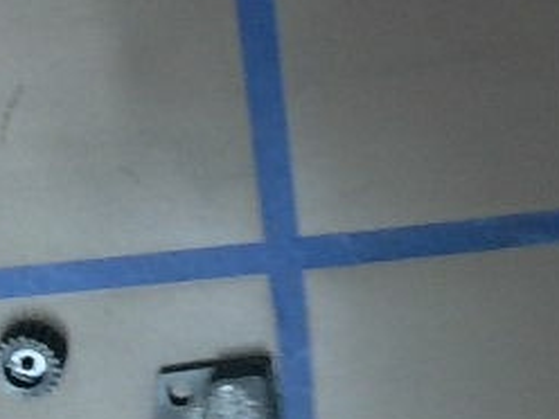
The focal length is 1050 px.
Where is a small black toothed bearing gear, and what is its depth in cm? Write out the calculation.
Location: (25, 359)
Edges: (28, 321), (28, 395)
Apparent size = 395 − 321 = 74 px
True size ≈ 2.2 cm
Depth = focal length × true size / apparent size = 1050 × 2.2 / 74 = 31.2 cm
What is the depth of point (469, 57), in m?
0.273
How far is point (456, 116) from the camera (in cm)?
27.9
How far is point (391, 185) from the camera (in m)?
0.287
